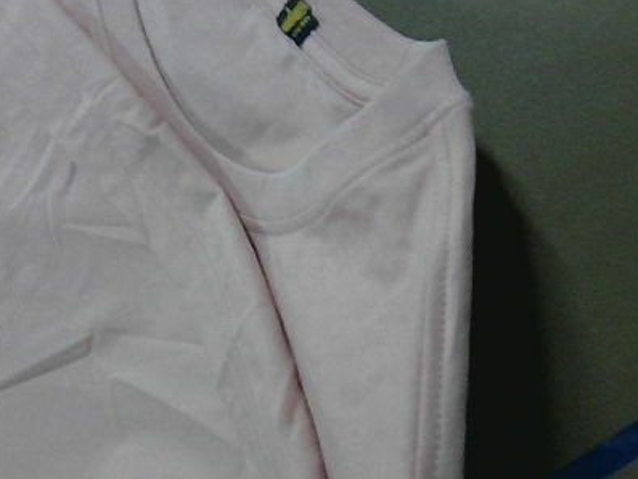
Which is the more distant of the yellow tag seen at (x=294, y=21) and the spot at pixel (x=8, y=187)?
My answer is the spot at pixel (x=8, y=187).
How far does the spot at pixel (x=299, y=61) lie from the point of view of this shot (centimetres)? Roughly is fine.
Roughly 26 cm.
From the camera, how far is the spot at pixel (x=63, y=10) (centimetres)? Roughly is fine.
30 cm or so.
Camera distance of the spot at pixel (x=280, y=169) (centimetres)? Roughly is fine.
26 cm, roughly.
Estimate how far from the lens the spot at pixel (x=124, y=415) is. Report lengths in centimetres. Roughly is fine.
30 cm from the camera.
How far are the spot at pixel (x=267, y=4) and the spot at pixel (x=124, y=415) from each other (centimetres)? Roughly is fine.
I'd say 17 cm.
